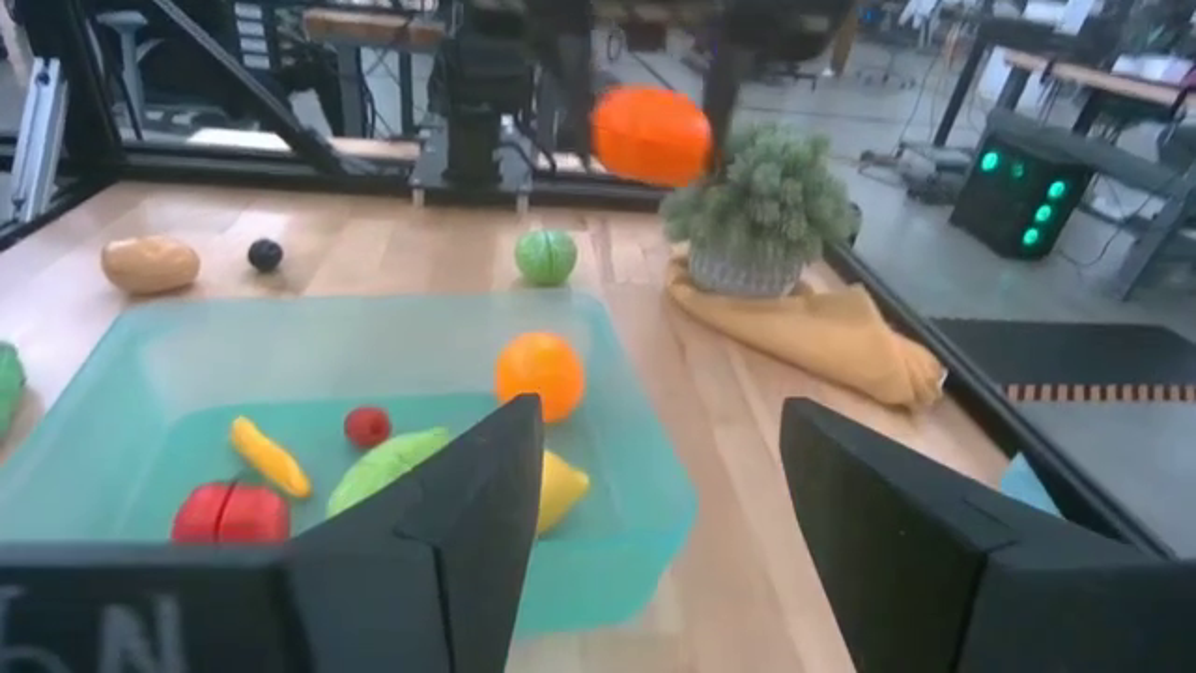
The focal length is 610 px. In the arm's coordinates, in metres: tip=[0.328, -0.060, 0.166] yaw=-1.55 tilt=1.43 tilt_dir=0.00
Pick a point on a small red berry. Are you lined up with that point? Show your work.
Small red berry: pixel (367, 421)
Going straight down, the gripper lands: below the image
Gap right in the image ~ -0.119 m
Gap up in the image ~ 0.180 m
Image right, in the arm's axes = (cos(yaw), sin(yaw)) = (cos(-1.55), sin(-1.55)) = (0.021, -1.000)
Image up, in the arm's axes = (-sin(yaw), cos(yaw)) = (1.000, 0.021)
Move = gap right * image right + gap up * image up = -0.119 * (0.021, -1.000) + 0.180 * (1.000, 0.021) = (0.178, 0.123) m
New position = tip + move = (0.328, -0.060) + (0.178, 0.123) = (0.506, 0.063) m
Distance to move = sqrt(0.178**2 + 0.123**2) = 0.216 m
Lined up (within 0.02 m)? 0.216 >= 0.02, so no
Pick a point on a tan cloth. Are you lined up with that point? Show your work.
Tan cloth: pixel (819, 329)
Going straight down, the gripper lands: below the image
Gap right in the image ~ 0.173 m
Gap up in the image ~ 0.310 m
Image right, in the arm's axes = (cos(yaw), sin(yaw)) = (cos(-1.55), sin(-1.55)) = (0.021, -1.000)
Image up, in the arm's axes = (-sin(yaw), cos(yaw)) = (1.000, 0.021)
Move = gap right * image right + gap up * image up = 0.173 * (0.021, -1.000) + 0.310 * (1.000, 0.021) = (0.314, -0.166) m
New position = tip + move = (0.328, -0.060) + (0.314, -0.166) = (0.642, -0.226) m
Distance to move = sqrt(0.314**2 + (-0.166)**2) = 0.355 m
Lined up (within 0.02 m)? 0.355 >= 0.02, so no
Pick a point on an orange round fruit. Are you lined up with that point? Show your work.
Orange round fruit: pixel (537, 367)
Going straight down, the gripper lands: below the image
Gap right in the image ~ -0.030 m
Gap up in the image ~ 0.205 m
Image right, in the arm's axes = (cos(yaw), sin(yaw)) = (cos(-1.55), sin(-1.55)) = (0.021, -1.000)
Image up, in the arm's axes = (-sin(yaw), cos(yaw)) = (1.000, 0.021)
Move = gap right * image right + gap up * image up = -0.030 * (0.021, -1.000) + 0.205 * (1.000, 0.021) = (0.204, 0.034) m
New position = tip + move = (0.328, -0.060) + (0.204, 0.034) = (0.532, -0.026) m
Distance to move = sqrt(0.204**2 + 0.034**2) = 0.207 m
Lined up (within 0.02 m)? 0.207 >= 0.02, so no
